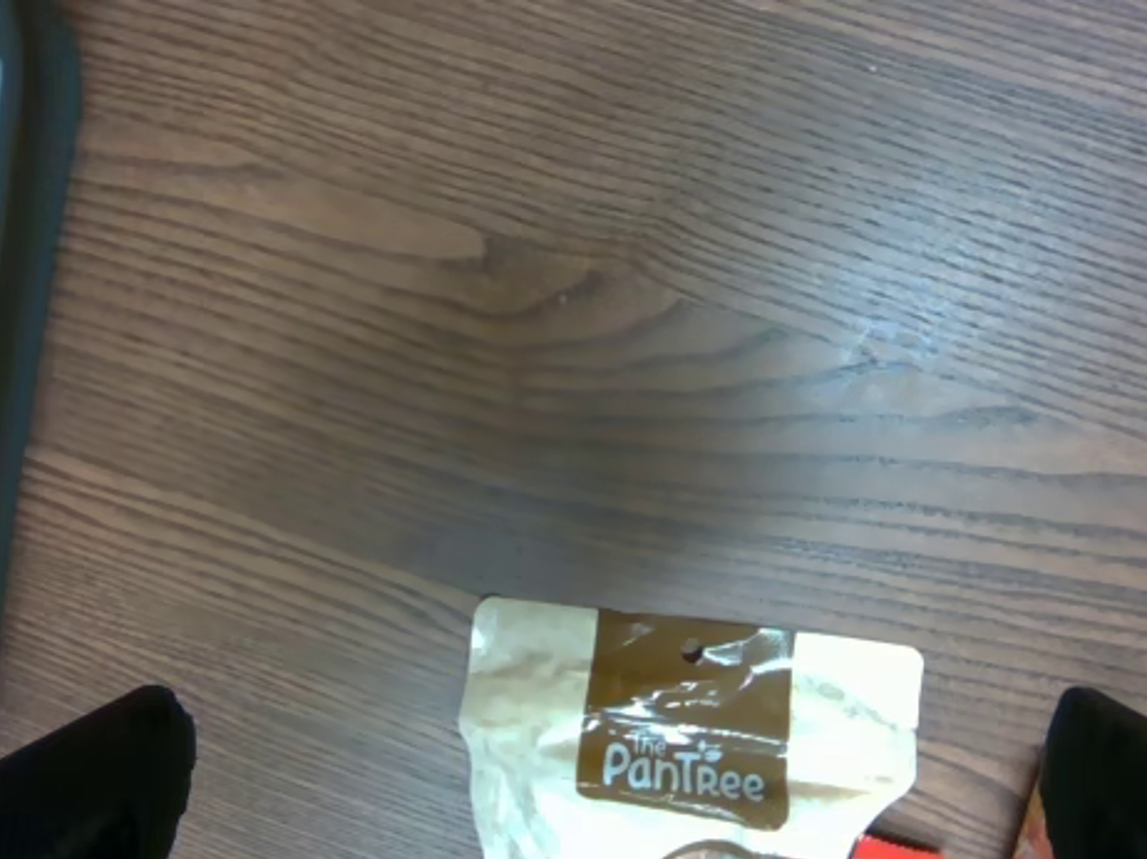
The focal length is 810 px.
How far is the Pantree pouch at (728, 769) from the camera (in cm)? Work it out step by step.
Actual size ≈ 15.3 cm
Edge pixels: (467, 742), (906, 789)
Size in the image = sqrt((906 - 467)^2 + (789 - 742)^2) = 442 px
Distance = focal length * actual size / size in the image = 810 * 15.3 / 442 = 28.0 cm
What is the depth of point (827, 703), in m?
0.276
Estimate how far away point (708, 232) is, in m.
0.260
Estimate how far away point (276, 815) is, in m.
0.317
